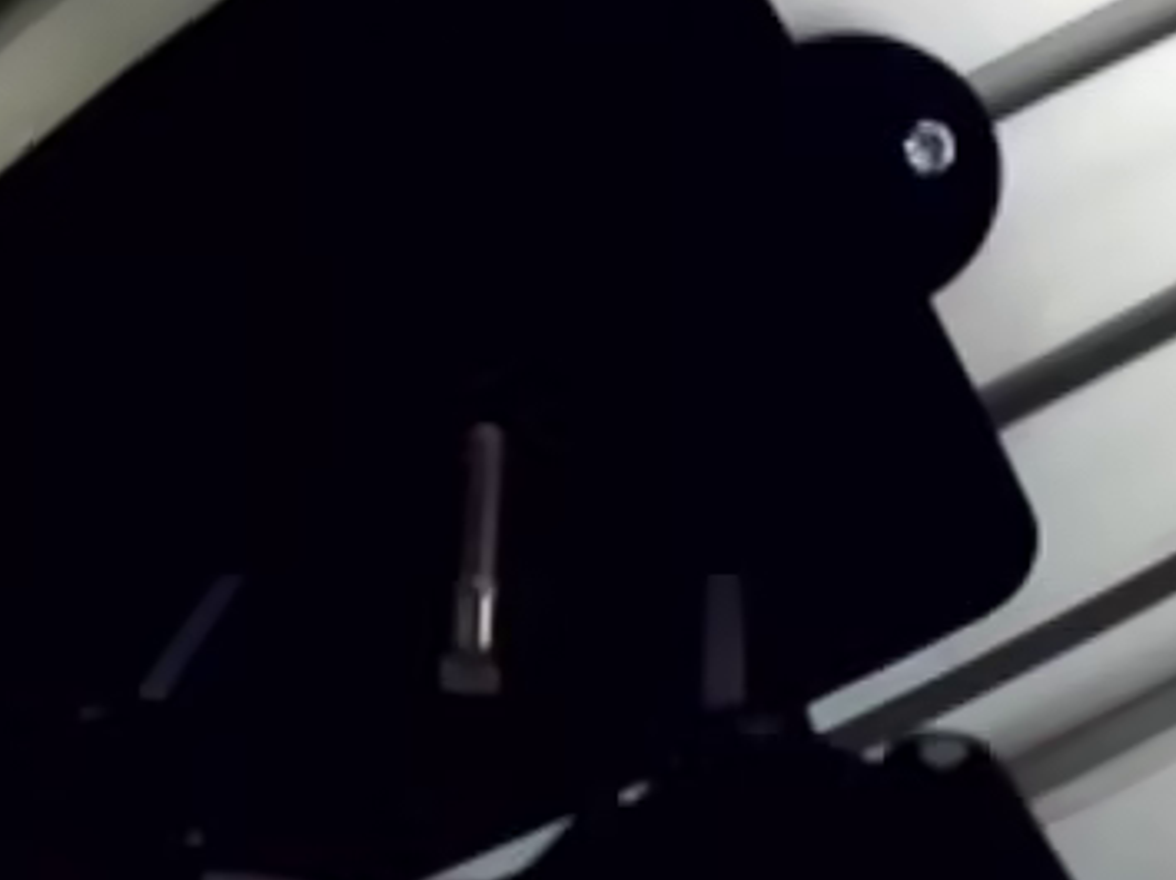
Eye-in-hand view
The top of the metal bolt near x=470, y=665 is 0.9 inches above the table.
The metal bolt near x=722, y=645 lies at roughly 6.1 inches from the camera.
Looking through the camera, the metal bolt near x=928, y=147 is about 7.5 inches away.
